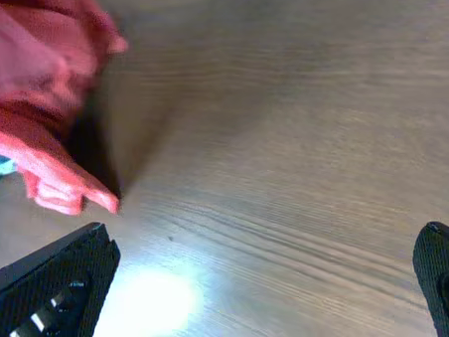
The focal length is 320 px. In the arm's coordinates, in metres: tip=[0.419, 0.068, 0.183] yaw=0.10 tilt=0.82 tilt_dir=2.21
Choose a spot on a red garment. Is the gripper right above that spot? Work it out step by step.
Red garment: pixel (34, 53)
Where the gripper would land: (380, 252)
Gap right in the image ≈ -0.332 m
Gap up in the image ≈ 0.209 m
Image right, in the arm's axes = (cos(yaw), sin(yaw)) = (cos(0.10), sin(0.10)) = (0.995, 0.100)
Image up, in the arm's axes = (-sin(yaw), cos(yaw)) = (-0.100, 0.995)
Move = gap right · image right + gap up · image up = -0.332 · (0.995, 0.100) + 0.209 · (-0.100, 0.995) = (-0.351, 0.175) m
Goal = tip + move = (0.419, 0.068) + (-0.351, 0.175) = (0.068, 0.243) m
Distance to move = √((-0.351)² + 0.175²) = 0.392 m
Lined up (within 0.02 m)? 0.392 ≥ 0.02, so no
